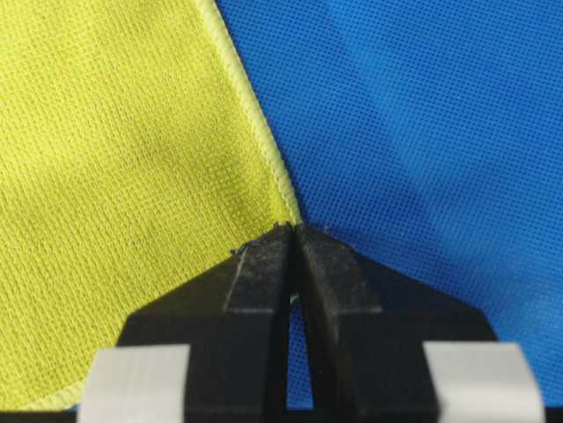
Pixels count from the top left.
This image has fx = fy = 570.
### The point at (411,197) is how far from the camera? In cm, please. No need to be exact.
Somewhere near 16 cm.

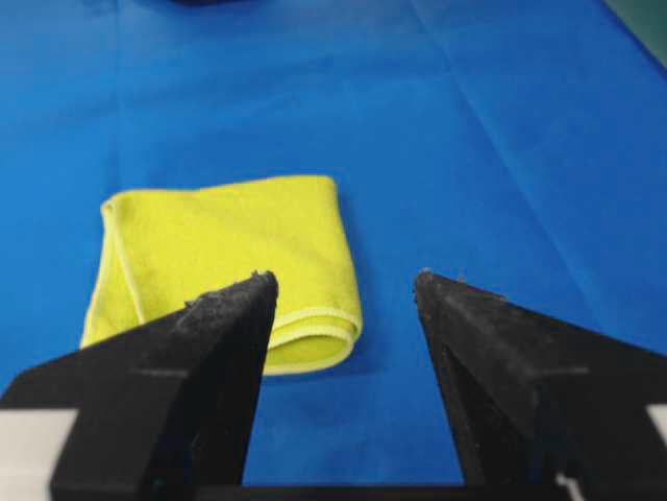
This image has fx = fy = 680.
### The point at (587,134) is how far from the camera? In cm, please. No need to be exact.
Somewhere near 50 cm.

